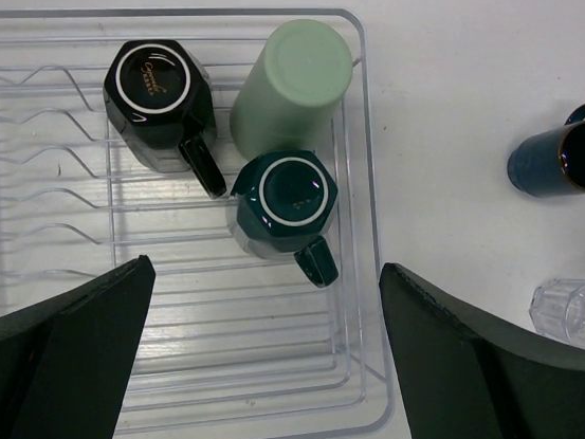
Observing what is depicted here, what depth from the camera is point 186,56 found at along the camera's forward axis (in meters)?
0.274

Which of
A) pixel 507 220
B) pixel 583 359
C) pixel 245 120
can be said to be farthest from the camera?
pixel 507 220

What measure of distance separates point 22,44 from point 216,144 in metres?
0.200

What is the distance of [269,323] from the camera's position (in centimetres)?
40.0

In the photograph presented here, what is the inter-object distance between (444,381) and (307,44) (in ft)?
0.767

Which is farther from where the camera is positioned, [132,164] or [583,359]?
[132,164]

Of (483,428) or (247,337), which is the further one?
(247,337)

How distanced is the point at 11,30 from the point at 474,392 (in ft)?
1.529

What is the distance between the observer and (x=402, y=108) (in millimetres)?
425

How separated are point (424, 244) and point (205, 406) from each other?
10.53 inches

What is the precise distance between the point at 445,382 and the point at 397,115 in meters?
0.367

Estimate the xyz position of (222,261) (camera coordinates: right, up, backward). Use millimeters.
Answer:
(-67, -41, -395)

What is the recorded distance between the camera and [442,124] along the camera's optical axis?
0.430 metres

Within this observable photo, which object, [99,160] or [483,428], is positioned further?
[99,160]

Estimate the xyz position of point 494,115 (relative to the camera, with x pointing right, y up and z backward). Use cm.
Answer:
(21.2, 10.9, -43.8)

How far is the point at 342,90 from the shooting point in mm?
273

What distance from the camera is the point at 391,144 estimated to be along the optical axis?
1.385 feet

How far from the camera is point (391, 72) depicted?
16.69 inches

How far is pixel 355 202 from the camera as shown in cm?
41.6

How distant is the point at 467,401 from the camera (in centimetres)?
8.2

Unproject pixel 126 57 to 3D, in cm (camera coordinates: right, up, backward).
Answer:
(-10.8, 10.5, -26.4)

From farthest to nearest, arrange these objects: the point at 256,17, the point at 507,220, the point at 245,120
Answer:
the point at 507,220
the point at 256,17
the point at 245,120

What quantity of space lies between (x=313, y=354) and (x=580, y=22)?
456 millimetres
